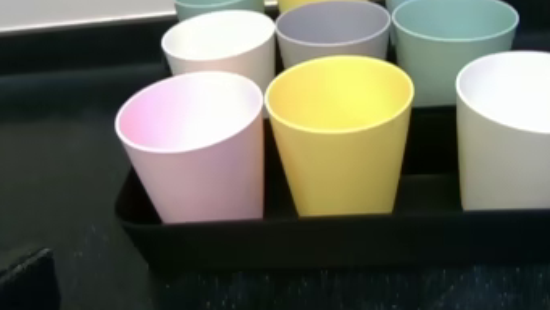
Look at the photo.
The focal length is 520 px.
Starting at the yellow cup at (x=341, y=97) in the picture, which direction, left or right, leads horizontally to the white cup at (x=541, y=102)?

Right.

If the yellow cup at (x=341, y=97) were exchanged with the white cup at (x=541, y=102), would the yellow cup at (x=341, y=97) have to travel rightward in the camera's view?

Yes.

